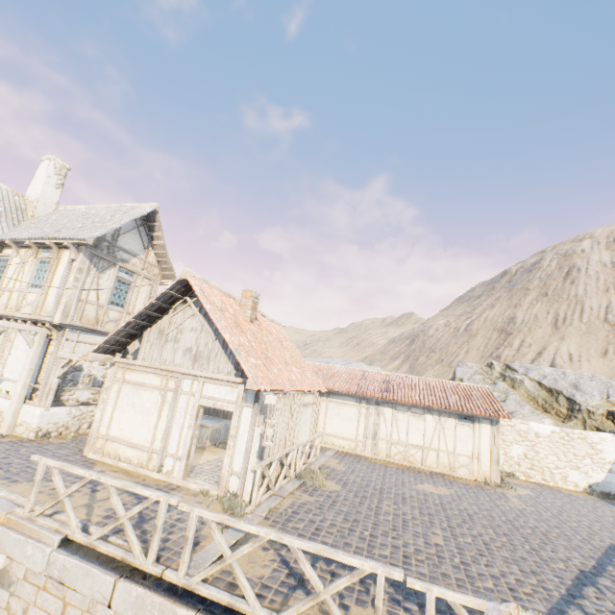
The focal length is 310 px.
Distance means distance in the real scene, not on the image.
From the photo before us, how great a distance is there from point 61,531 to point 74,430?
8.05m

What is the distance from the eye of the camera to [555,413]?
19.7m

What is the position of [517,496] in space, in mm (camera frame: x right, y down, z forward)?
(8765, 7882, 12836)

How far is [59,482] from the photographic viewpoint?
5715mm

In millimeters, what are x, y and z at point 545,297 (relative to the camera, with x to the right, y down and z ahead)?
(43337, -1839, 56031)

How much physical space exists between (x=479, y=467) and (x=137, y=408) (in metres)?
14.8

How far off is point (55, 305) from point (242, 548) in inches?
442

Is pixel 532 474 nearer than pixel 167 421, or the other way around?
pixel 167 421

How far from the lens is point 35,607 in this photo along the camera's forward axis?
507 cm

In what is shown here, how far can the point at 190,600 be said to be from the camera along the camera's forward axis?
4.54m

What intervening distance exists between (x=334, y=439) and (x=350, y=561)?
13.0 m

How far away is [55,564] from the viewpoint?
16.6 feet

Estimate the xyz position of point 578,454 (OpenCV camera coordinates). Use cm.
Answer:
(1407, 760, 1594)

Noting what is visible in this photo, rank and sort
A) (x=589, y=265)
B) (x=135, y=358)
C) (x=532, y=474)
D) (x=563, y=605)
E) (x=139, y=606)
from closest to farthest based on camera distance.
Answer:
(x=139, y=606) → (x=563, y=605) → (x=135, y=358) → (x=532, y=474) → (x=589, y=265)

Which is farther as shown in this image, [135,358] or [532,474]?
[532,474]

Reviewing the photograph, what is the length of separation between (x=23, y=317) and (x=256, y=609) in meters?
12.8

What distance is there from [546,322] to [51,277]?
61150 millimetres

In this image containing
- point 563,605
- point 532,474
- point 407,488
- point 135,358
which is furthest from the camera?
point 532,474

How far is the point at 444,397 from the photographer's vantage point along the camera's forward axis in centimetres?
1583

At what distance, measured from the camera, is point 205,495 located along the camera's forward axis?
8.07m

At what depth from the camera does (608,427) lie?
17.3 m

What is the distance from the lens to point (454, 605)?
371 centimetres

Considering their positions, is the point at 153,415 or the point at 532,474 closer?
the point at 153,415
